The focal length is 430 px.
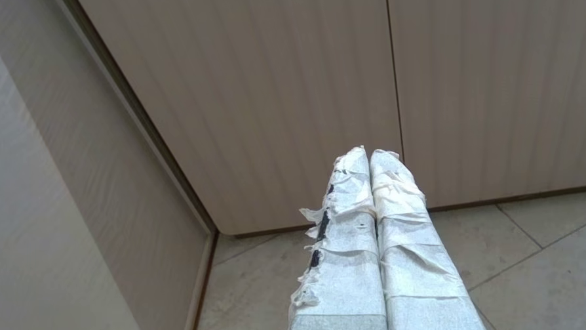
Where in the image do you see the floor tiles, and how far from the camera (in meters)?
(568, 265), 0.732 meters

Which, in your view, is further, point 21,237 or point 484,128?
point 484,128

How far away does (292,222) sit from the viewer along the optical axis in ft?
3.016

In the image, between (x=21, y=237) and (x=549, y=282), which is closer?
(x=21, y=237)

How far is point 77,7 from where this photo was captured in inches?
24.70

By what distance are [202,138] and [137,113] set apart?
0.113 m

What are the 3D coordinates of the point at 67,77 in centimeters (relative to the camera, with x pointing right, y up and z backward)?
(-30.4, 11.7, -61.4)

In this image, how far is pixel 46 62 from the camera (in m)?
0.581

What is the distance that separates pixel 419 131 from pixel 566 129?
26.0 centimetres

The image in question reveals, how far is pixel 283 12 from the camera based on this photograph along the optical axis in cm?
59.9

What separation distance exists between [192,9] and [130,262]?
389 millimetres

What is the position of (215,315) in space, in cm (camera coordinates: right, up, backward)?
(-15.2, -30.2, -85.2)

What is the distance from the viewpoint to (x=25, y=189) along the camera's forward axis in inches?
20.14

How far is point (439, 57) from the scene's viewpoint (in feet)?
2.078

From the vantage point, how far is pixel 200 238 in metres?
0.945

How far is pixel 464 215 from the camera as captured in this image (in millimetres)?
872

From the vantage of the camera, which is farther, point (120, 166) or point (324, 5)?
point (120, 166)

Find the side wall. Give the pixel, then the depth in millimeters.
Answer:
(11, 212), 490 millimeters

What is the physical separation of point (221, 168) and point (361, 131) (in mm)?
272
